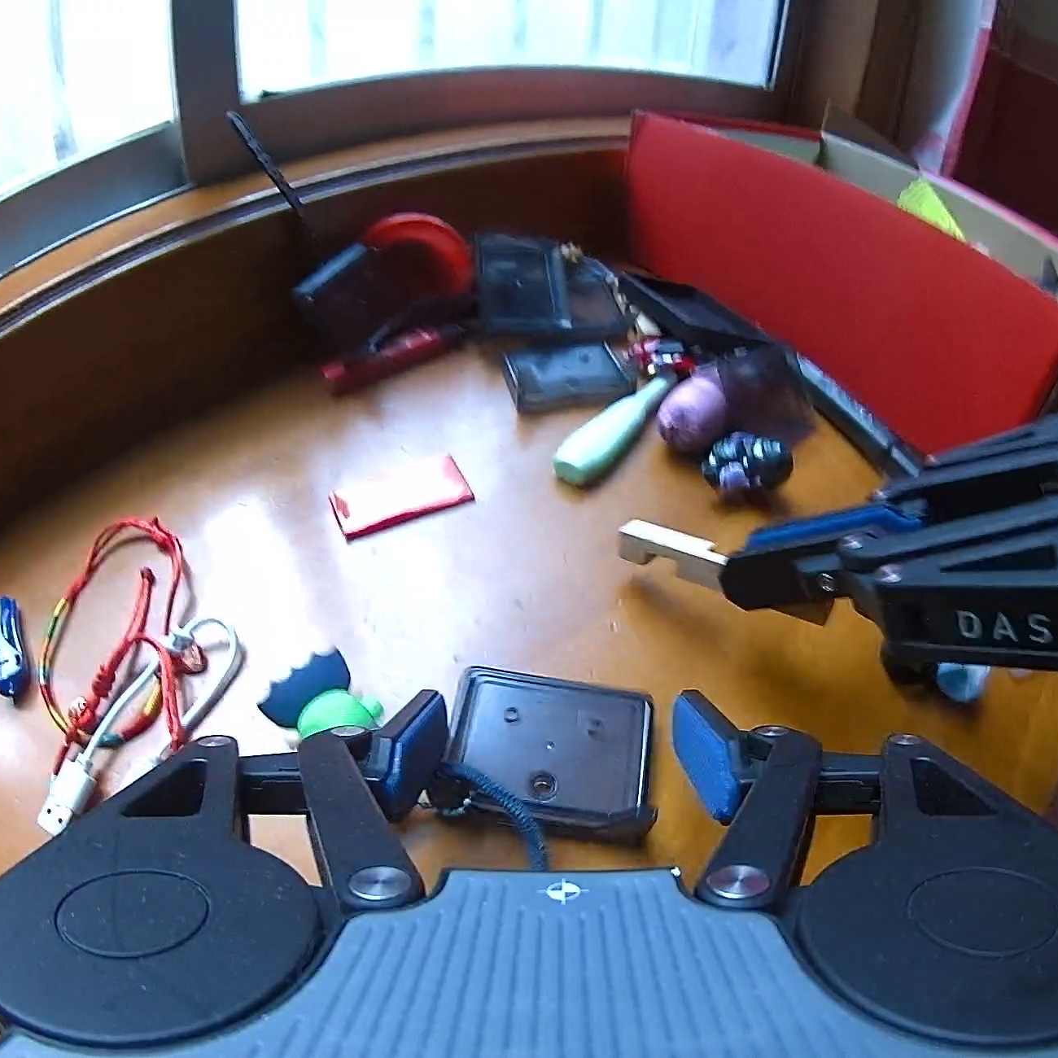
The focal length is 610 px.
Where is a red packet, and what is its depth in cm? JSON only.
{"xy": [425, 487], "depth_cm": 24.8}
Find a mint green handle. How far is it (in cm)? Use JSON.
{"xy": [592, 449], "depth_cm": 25.6}
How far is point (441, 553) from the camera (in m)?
0.229
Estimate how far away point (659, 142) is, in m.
0.349
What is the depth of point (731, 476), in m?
0.248
